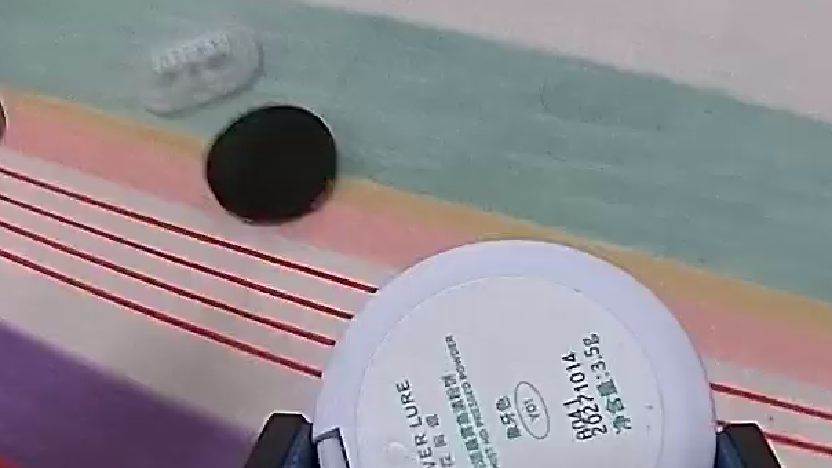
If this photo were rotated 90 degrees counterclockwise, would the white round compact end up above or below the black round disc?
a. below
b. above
b
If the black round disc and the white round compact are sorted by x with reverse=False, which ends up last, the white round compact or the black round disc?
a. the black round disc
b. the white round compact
b
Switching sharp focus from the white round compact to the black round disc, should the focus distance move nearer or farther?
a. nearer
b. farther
b
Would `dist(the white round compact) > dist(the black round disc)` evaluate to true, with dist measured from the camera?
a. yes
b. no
b
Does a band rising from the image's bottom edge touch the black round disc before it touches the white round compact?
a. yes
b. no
b
